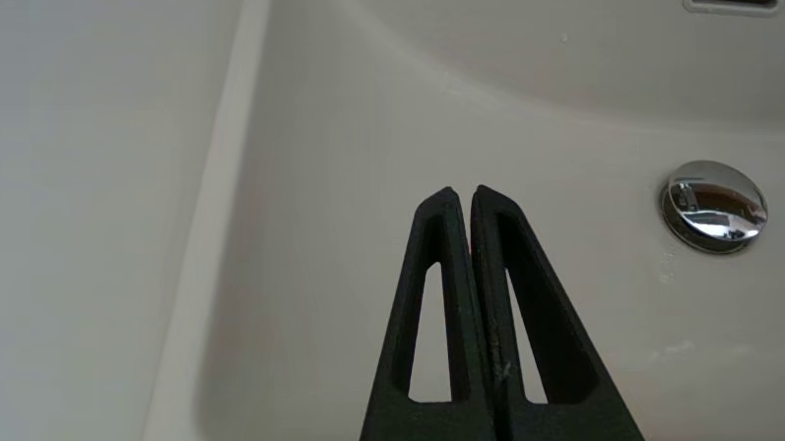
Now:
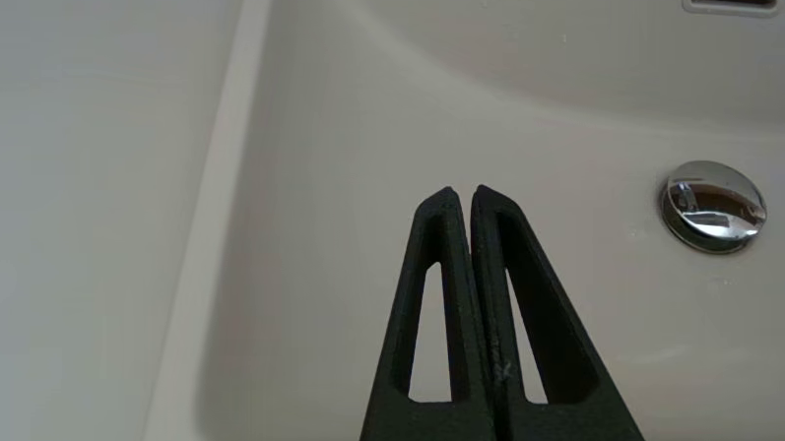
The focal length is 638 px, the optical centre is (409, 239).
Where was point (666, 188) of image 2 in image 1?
[667, 188]
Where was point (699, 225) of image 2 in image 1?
[700, 225]
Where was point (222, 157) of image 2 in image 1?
[222, 157]
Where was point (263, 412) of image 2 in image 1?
[263, 414]
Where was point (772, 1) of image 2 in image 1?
[773, 1]
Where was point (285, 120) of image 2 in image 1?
[285, 121]
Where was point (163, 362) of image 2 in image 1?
[163, 364]
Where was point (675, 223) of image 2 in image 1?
[675, 223]
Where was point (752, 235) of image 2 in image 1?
[754, 235]
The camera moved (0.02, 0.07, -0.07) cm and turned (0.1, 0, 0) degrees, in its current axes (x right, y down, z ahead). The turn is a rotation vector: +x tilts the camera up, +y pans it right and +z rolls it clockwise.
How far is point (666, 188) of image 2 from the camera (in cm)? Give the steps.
In image 1: (667, 188)
Lens distortion: small
Without the rotation = (667, 188) rotated by (-0.1, 0, 0) degrees = (667, 189)
Shift in x = 667 - 666 = 1 px, too small to triangulate
Depth ≈ 43.9 cm
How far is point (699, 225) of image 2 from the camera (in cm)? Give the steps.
In image 1: (700, 225)
Lens distortion: small
Without the rotation = (700, 225) rotated by (-0.1, 0, 0) degrees = (700, 226)
Shift in x = 700 - 699 = 1 px, too small to triangulate
Depth ≈ 42.4 cm
